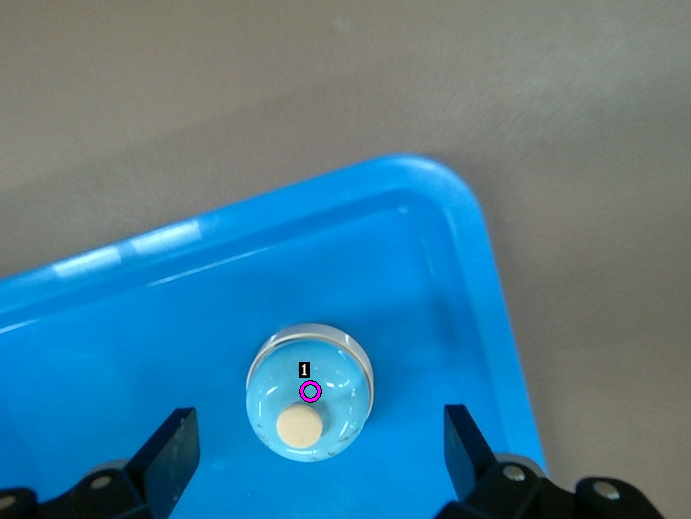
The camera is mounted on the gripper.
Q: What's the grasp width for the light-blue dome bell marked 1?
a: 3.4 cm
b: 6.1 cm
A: b
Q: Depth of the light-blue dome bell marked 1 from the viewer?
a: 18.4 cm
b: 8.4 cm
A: a
